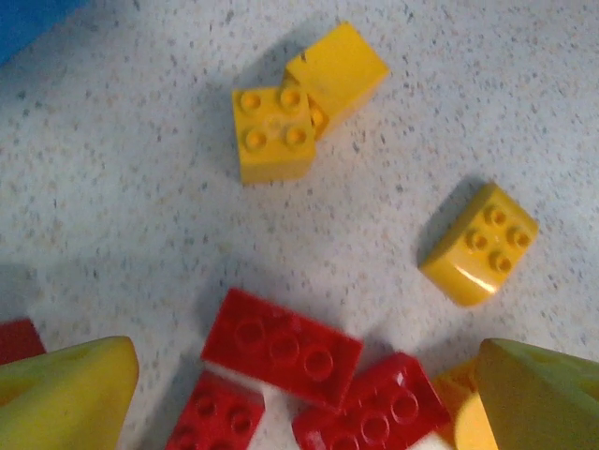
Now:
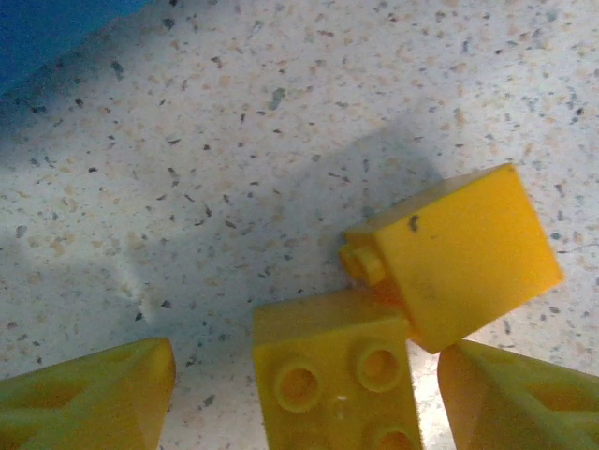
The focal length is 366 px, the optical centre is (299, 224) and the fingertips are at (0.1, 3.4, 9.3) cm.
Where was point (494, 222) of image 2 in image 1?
[344, 50]
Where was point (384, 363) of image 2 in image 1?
[293, 98]
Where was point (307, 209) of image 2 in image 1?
[253, 75]
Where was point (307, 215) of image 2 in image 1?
[254, 79]
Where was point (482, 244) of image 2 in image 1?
[339, 60]
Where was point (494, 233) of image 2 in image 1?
[344, 55]
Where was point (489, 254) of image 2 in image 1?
[343, 65]
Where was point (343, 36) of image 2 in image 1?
out of view
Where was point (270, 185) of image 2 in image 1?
[230, 62]
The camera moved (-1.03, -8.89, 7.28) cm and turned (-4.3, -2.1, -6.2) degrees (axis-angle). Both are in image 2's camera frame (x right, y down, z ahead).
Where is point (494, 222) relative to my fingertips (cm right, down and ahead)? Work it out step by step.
Same point in image 1: (344, 50)
Lens distortion: small
Corrected for the turn = (344, 50) rotated by (4.3, 2.1, 6.2) degrees = (381, 21)
Shift in y = 21 - 222 = -201 px
Pixels from centre = 21 - 224 = -203 px
Depth = (focal length * move down - pixels from centre * move ahead) / shift = (366 * (-8.89) - (-203) * 7.28) / (-201) = (-3253.74 - (-1477.84)) / (-201) = -1775.9 / (-201) = 8.8 cm
Right of the camera = (x - centre x) * depth / focal length = (494 - 299) * 8.8 / 366 = 4.7 cm
Down from the camera = (y - centre y) * depth / focal length = (222 - 224) * 8.8 / 366 = 0.0 cm
From the fingertips = (right, down, depth) - fingertips = (4.7, 0.0, 8.8) - (0.1, 3.4, 9.3) = (4.6, -3.4, -0.5) cm
Would the fingertips close on that exact spot? no
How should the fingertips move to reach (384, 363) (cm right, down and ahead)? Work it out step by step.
Same point in image 1: (293, 98)
Lens distortion: small
Corrected for the turn = (293, 98) rotated by (4.3, 2.1, 6.2) degrees = (322, 67)
Shift in y = 67 - 363 = -296 px
Pixels from centre = 67 - 224 = -157 px
Depth = (focal length * move down - pixels from centre * move ahead) / shift = (366 * (-8.89) - (-157) * 7.28) / (-296) = (-3253.74 - (-1142.96)) / (-296) = -2110.78 / (-296) = 7.1 cm
Right of the camera = (x - centre x) * depth / focal length = (384 - 299) * 7.1 / 366 = 1.6 cm
Down from the camera = (y - centre y) * depth / focal length = (363 - 224) * 7.1 / 366 = 2.7 cm
From the fingertips = (right, down, depth) - fingertips = (1.6, 2.7, 7.1) - (0.1, 3.4, 9.3) = (1.5, -0.7, -2.2) cm
Would the fingertips close on that exact spot? maybe
